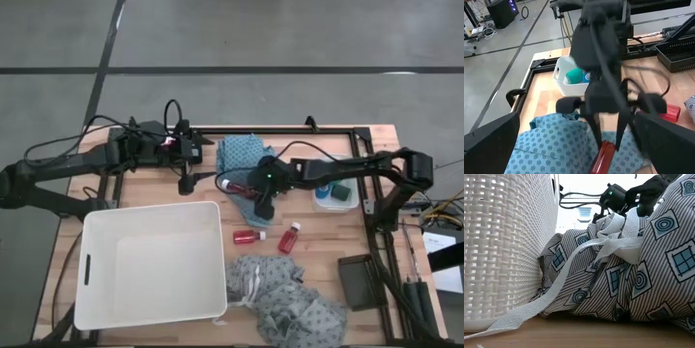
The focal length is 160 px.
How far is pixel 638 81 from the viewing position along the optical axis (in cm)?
55.1

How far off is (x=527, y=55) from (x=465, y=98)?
1128mm

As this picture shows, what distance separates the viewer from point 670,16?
2.698 meters

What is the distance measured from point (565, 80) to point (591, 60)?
386mm

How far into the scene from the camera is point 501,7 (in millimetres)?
3821

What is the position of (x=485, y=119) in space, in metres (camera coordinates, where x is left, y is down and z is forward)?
(1.064, 0.372, 1.745)

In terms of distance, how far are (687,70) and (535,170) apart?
528 millimetres

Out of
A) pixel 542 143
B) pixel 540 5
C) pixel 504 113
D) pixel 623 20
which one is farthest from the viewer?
pixel 540 5

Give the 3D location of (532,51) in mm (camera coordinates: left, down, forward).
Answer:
(803, -617, 2756)

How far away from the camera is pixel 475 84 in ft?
7.698

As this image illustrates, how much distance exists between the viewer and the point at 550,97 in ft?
1.856

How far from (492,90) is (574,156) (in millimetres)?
2172

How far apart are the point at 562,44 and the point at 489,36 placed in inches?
86.37

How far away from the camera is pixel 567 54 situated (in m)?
0.746

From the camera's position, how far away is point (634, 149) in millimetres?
360

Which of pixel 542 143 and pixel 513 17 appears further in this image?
pixel 513 17

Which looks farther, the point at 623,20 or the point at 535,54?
the point at 535,54

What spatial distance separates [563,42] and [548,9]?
6.946ft

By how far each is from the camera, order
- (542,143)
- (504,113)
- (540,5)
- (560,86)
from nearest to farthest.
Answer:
(542,143)
(560,86)
(504,113)
(540,5)

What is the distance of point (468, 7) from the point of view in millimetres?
3520

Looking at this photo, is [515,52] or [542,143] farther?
[515,52]

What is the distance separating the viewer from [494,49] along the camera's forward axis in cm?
315.2

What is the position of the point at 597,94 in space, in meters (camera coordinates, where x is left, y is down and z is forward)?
(-0.024, 0.010, 0.235)
